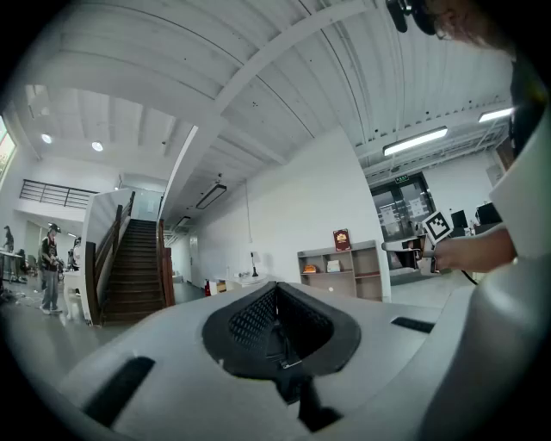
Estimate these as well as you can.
Question: Would you say the spot at pixel (214, 111) sits under 200 cm away from the camera? Return JSON.
Answer: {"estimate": true}

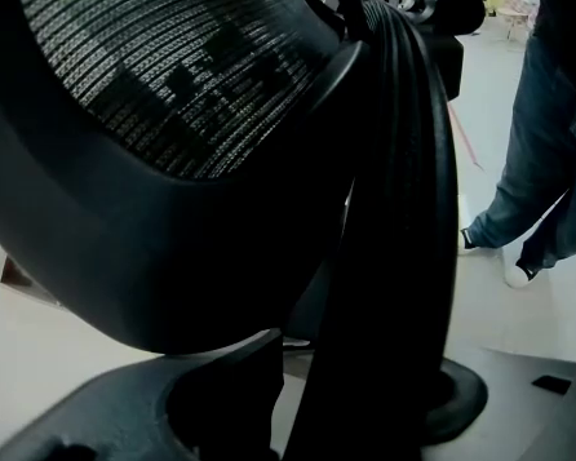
Question: Would you say the spot at pixel (495, 292) sits under 39 cm away from the camera? Return JSON.
Answer: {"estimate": false}

